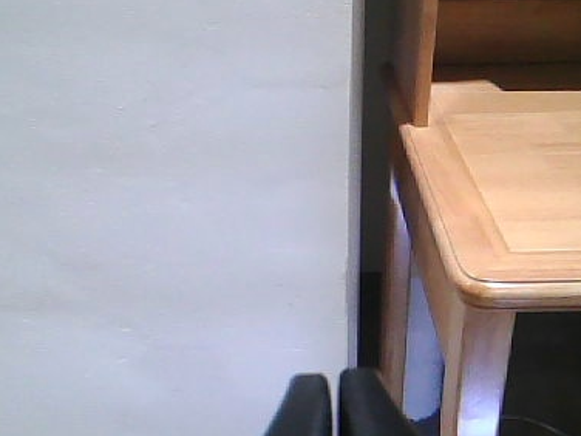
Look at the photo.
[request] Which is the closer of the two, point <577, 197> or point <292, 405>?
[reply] Point <292, 405>
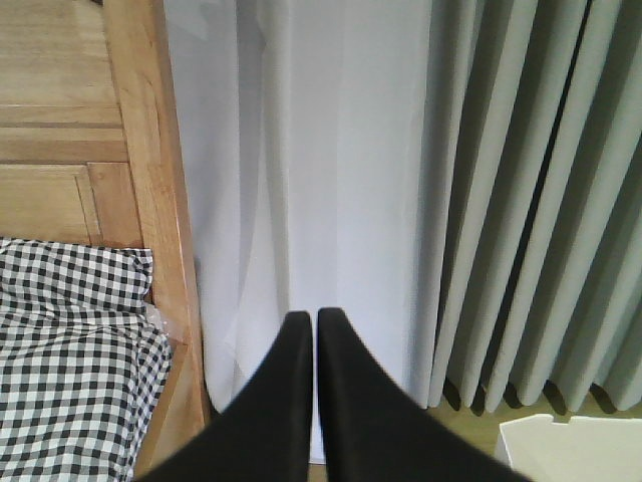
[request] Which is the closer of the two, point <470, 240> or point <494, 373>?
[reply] Point <470, 240>
